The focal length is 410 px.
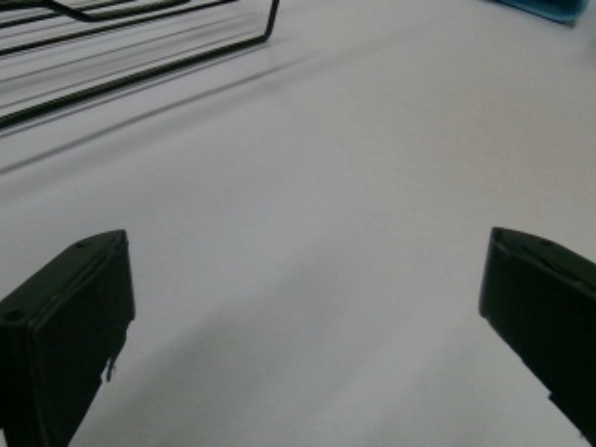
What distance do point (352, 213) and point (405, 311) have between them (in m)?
0.049

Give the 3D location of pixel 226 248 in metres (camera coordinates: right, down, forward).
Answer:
(-0.029, 0.010, 0.159)

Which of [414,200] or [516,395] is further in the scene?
[414,200]

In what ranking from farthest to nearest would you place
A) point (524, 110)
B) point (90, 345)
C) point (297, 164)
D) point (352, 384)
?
1. point (524, 110)
2. point (297, 164)
3. point (352, 384)
4. point (90, 345)

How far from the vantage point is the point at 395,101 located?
0.813 ft

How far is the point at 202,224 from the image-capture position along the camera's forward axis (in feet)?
0.536

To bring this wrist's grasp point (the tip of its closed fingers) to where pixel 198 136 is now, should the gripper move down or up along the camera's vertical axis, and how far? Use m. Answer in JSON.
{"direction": "up", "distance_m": 0.050}

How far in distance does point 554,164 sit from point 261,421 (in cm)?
21.9

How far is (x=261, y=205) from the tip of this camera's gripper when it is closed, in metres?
0.066

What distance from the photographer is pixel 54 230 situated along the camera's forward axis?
0.147 meters

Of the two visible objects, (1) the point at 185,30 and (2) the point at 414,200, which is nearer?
(2) the point at 414,200

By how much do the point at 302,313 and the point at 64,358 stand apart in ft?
0.316

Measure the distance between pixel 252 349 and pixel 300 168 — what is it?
0.092m

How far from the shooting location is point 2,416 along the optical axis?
5.8 cm

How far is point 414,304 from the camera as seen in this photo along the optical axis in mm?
163

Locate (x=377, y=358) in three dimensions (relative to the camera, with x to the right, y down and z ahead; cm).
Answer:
(2.8, 4.8, 14.6)

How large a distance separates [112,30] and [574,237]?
0.275 meters

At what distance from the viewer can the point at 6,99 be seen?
0.181 m

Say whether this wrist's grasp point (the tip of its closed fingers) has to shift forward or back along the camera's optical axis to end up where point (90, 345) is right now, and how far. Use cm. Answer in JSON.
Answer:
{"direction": "back", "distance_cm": 4.3}

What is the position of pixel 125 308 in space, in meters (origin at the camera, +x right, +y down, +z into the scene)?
(-0.038, 0.018, 0.085)

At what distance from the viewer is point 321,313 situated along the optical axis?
0.152 m

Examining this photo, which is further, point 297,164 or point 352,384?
point 297,164

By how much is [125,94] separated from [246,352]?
14.6 cm

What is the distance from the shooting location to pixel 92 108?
189 mm

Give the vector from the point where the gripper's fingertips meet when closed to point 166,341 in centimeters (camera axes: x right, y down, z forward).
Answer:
(-4.4, 3.2, 1.8)

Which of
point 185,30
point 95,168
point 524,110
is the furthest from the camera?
point 524,110

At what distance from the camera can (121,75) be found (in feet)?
0.687
